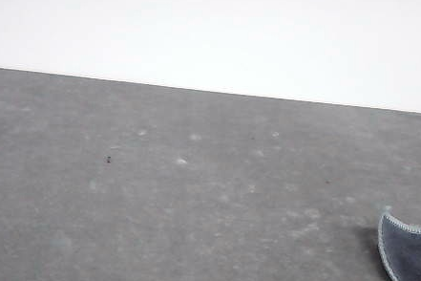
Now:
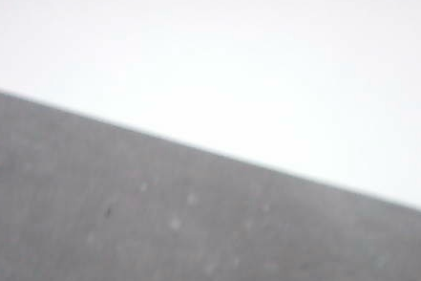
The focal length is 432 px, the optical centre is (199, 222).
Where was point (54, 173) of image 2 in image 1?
[46, 131]
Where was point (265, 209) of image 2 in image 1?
[275, 136]
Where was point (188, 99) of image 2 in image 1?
[175, 38]
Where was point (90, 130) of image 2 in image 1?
[78, 88]
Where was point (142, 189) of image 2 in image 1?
[141, 134]
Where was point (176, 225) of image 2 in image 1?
[182, 162]
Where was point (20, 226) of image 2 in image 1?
[17, 183]
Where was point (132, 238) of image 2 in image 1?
[137, 179]
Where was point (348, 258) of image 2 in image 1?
[372, 169]
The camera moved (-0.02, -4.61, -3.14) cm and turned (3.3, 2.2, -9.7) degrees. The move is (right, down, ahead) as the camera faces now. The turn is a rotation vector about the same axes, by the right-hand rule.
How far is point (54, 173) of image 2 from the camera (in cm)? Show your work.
Match in image 1: (46, 131)
Lens distortion: small
Without the rotation = (46, 131) rotated by (-3.3, -2.2, 9.7) degrees = (45, 130)
Shift in y = 130 - 173 = -43 px
Pixels from centre = 130 - 222 = -92 px
Depth = (focal length · move down - pixels from centre · move ahead) / shift = (432 · (-4.61) - (-92) · (-3.14)) / (-43) = (-1991.52 - 288.88) / (-43) = -2280.4 / (-43) = 53.0 cm
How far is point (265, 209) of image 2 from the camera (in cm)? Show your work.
Match in image 1: (275, 136)
Lens distortion: small
Without the rotation = (275, 136) rotated by (-3.3, -2.2, 9.7) degrees = (269, 174)
Shift in y = 174 - 209 = -35 px
Pixels from centre = 174 - 222 = -48 px
Depth = (focal length · move down - pixels from centre · move ahead) / shift = (432 · (-4.61) - (-48) · (-3.14)) / (-35) = (-1991.52 - 150.72) / (-35) = -2142.24 / (-35) = 61.2 cm
